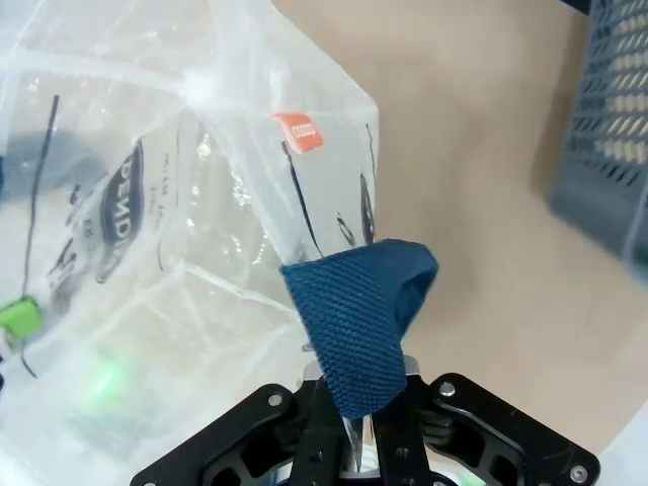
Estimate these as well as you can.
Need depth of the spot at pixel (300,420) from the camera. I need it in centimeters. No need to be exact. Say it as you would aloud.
Ten centimetres.
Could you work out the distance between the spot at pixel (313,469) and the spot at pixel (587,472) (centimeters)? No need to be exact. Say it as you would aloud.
Seven centimetres.
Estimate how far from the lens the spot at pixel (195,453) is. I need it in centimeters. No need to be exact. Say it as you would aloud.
Eight centimetres.
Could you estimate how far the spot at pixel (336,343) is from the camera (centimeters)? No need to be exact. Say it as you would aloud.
Eight centimetres.
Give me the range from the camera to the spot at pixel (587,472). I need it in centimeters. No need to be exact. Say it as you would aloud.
Six centimetres.
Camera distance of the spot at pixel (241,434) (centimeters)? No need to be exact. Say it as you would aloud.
Nine centimetres.
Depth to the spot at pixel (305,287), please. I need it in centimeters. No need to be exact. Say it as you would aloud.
Eight centimetres.
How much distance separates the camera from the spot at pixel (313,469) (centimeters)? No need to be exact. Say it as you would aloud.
Seven centimetres.
